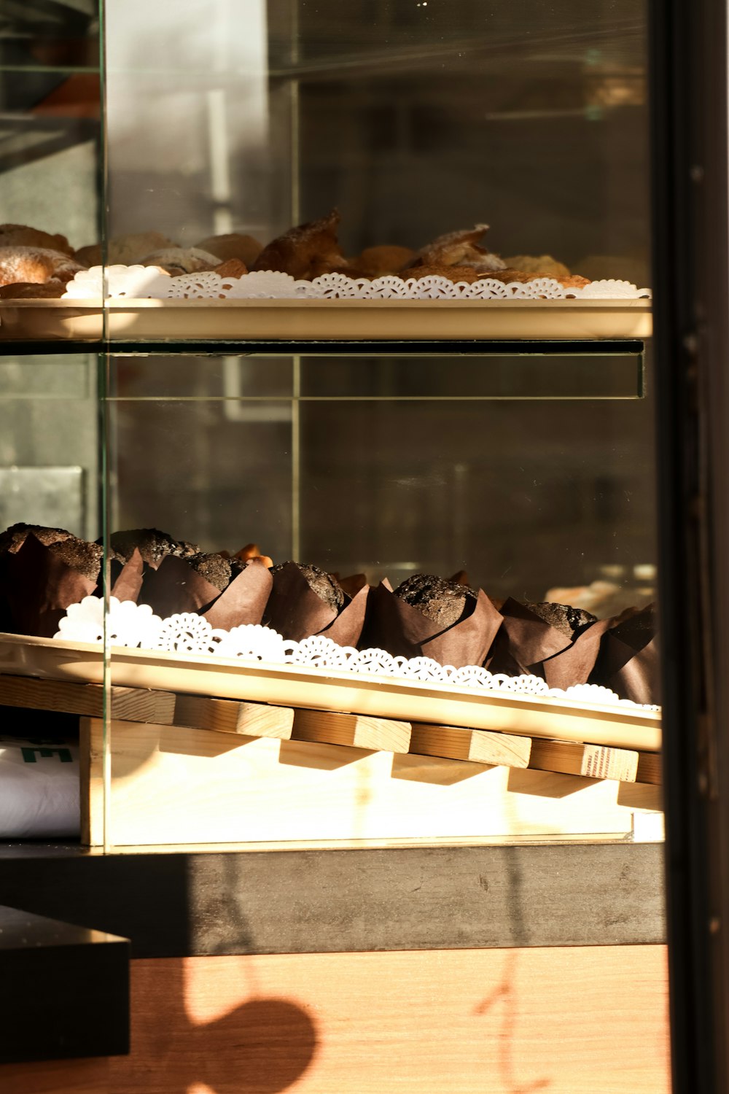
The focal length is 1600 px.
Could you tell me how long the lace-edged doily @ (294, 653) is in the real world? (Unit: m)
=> 0.382
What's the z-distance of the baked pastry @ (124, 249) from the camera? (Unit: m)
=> 1.003
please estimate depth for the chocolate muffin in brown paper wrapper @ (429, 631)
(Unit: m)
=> 1.038
